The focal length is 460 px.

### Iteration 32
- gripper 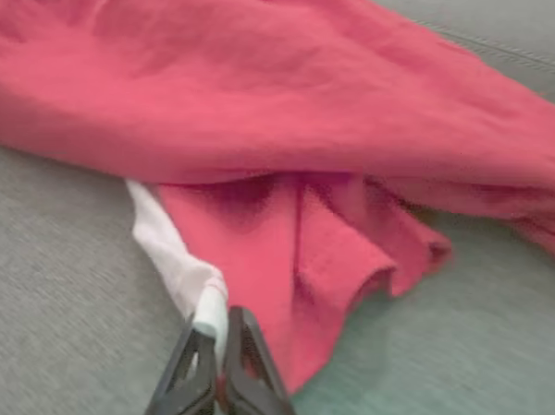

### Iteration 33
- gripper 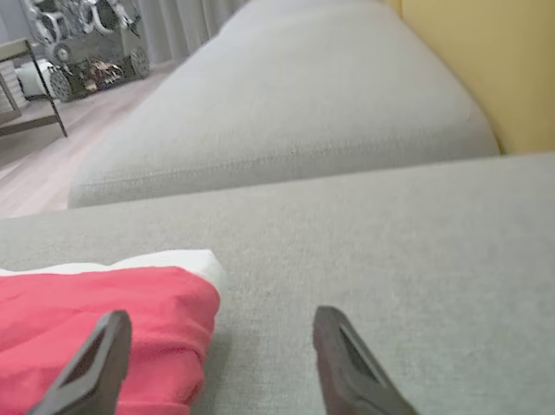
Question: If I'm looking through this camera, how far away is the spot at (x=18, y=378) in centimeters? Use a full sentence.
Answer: The depth of the spot at (x=18, y=378) is 14.6 cm.

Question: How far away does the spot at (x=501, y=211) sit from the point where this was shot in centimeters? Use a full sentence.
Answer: From the viewpoint of this photo, the spot at (x=501, y=211) is 27.7 cm away.

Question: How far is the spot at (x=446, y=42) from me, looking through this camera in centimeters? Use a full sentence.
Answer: From the lens, the spot at (x=446, y=42) is about 84.1 cm away.

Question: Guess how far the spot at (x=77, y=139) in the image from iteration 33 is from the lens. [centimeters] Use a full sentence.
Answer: The range from the camera to the spot at (x=77, y=139) in the image from iteration 33 is 216.7 cm.

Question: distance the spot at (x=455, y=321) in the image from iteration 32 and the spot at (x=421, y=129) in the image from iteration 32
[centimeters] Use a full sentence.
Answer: The estimated distance from the spot at (x=421, y=129) in the image from iteration 32 to the spot at (x=455, y=321) in the image from iteration 32 is 5.8 cm.

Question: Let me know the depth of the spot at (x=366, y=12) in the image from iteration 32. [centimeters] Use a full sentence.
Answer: The range from the camera to the spot at (x=366, y=12) in the image from iteration 32 is 21.4 cm.

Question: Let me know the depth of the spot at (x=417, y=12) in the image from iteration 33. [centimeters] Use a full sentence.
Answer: The camera is separated from the spot at (x=417, y=12) in the image from iteration 33 by 110.6 cm.

